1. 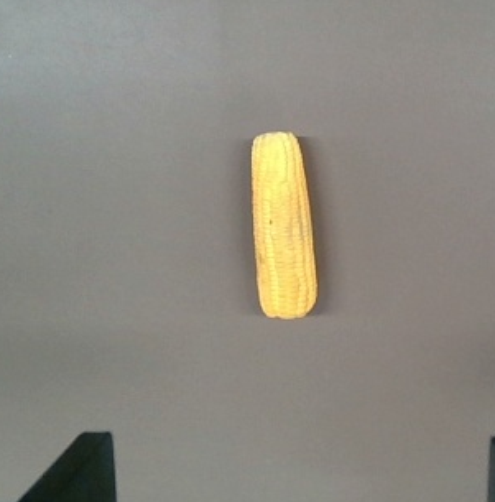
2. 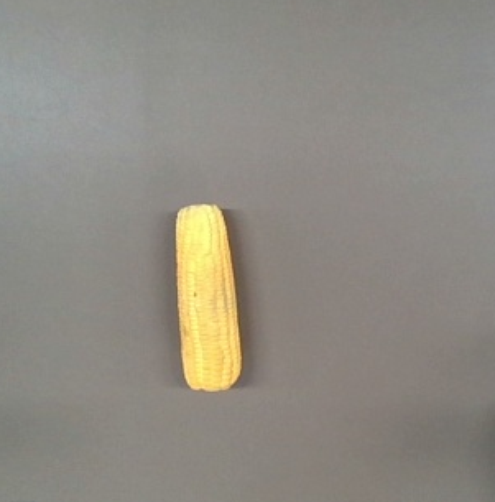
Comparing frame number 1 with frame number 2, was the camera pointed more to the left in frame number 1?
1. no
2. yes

2

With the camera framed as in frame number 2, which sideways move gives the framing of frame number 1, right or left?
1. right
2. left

2

